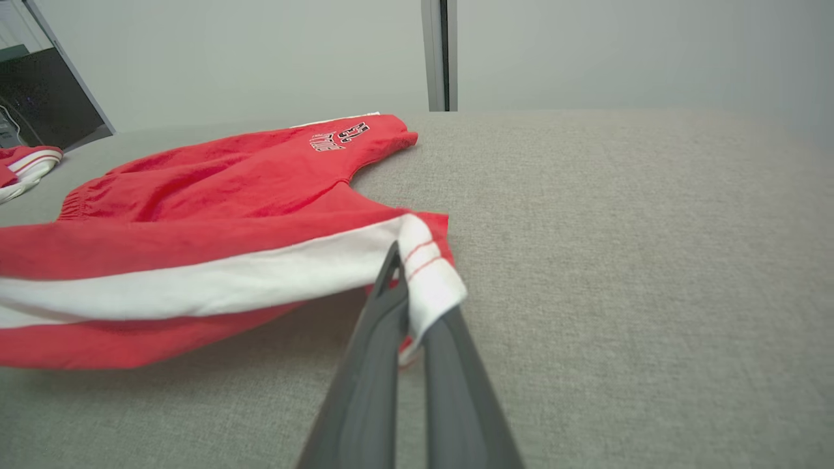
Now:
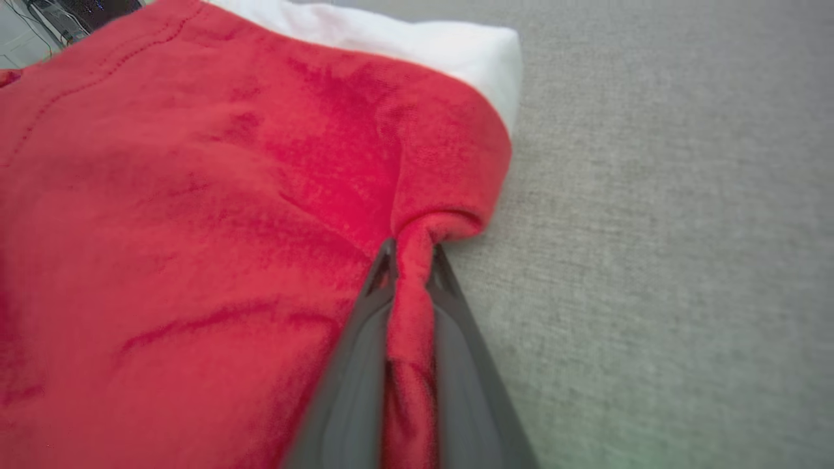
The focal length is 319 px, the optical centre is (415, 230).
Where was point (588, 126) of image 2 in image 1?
[399, 172]
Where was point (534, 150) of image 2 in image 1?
[376, 182]
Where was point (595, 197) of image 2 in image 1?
[395, 195]
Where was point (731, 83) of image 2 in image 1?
[460, 154]
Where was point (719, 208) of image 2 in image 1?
[437, 194]
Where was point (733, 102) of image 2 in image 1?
[457, 160]
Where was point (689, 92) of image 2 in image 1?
[442, 158]
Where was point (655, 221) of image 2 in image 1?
[414, 199]
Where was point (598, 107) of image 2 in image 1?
[405, 166]
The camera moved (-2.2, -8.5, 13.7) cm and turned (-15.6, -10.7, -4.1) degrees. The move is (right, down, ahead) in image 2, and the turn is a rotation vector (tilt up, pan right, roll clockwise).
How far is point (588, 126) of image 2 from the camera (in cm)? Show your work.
Match in image 1: (399, 172)
Lens distortion: small
With the camera's turn undone = (399, 172) rotated by (15.6, 10.7, 4.1) degrees = (469, 75)
Disparity in x = 469 - 588 = -119 px
Pixels from centre = 469 - 415 = 54 px
Depth = (focal length · move right - pixels from centre · move ahead) / disparity = (319 · (-2.2) - 54 · 13.7) / (-119) = (-701.8 - 739.8) / (-119) = -1441.6 / (-119) = 12.1 cm
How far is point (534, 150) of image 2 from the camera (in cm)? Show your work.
Match in image 1: (376, 182)
Lens distortion: small
With the camera's turn undone = (376, 182) rotated by (15.6, 10.7, 4.1) degrees = (442, 86)
Disparity in x = 442 - 534 = -92 px
Pixels from centre = 442 - 415 = 27 px
Depth = (focal length · move right - pixels from centre · move ahead) / disparity = (319 · (-2.2) - 27 · 13.7) / (-92) = (-701.8 - 369.9) / (-92) = -1071.7 / (-92) = 11.6 cm
